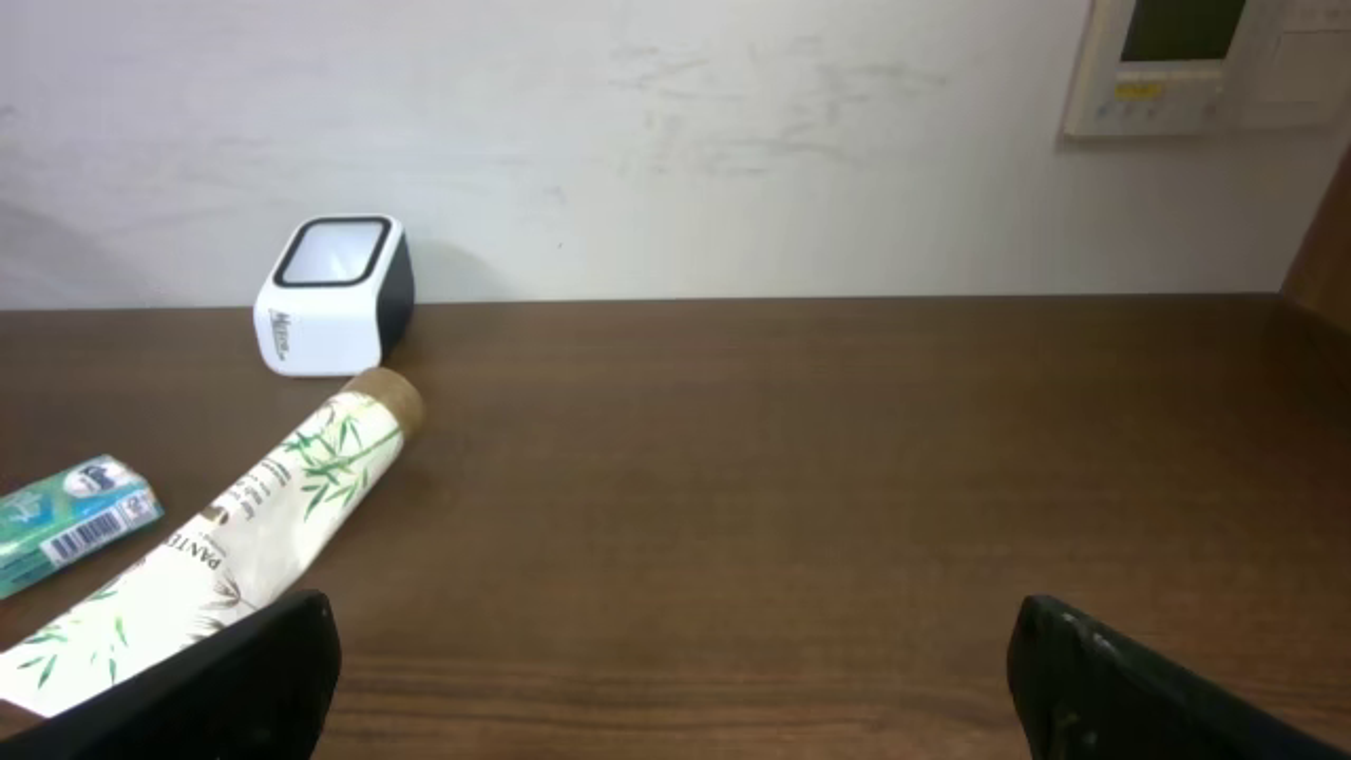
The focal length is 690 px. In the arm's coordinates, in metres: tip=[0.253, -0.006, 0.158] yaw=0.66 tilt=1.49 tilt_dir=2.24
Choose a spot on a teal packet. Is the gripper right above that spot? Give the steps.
Teal packet: at (81, 507)
Where the gripper would land: below the picture
Offset right in the picture ≈ -0.303 m
Offset up in the picture ≈ 0.198 m
Picture right, in the arm's axes = (cos(yaw), sin(yaw)) = (cos(0.66), sin(0.66)) = (0.790, 0.613)
Picture up, in the arm's axes = (-sin(yaw), cos(yaw)) = (-0.613, 0.790)
Move = offset right × picture right + offset up × picture up = -0.303 × (0.790, 0.613) + 0.198 × (-0.613, 0.790) = (-0.361, -0.029) m
Target = tip + move = (0.253, -0.006) + (-0.361, -0.029) = (-0.108, -0.035) m
Distance to move = √((-0.361)² + (-0.029)²) = 0.362 m
Lined up (within 0.02 m)? 0.362 ≥ 0.02, so no
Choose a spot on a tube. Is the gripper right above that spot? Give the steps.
Tube: at (237, 556)
Where the gripper would land: below the picture
Offset right in the picture ≈ -0.193 m
Offset up in the picture ≈ 0.152 m
Picture right, in the arm's axes = (cos(yaw), sin(yaw)) = (cos(0.66), sin(0.66)) = (0.790, 0.613)
Picture up, in the arm's axes = (-sin(yaw), cos(yaw)) = (-0.613, 0.790)
Move = offset right × picture right + offset up × picture up = -0.193 × (0.790, 0.613) + 0.152 × (-0.613, 0.790) = (-0.246, 0.002) m
Target = tip + move = (0.253, -0.006) + (-0.246, 0.002) = (0.007, -0.004) m
Distance to move = √((-0.246)² + 0.002²) = 0.246 m
Lined up (within 0.02 m)? 0.246 ≥ 0.02, so no
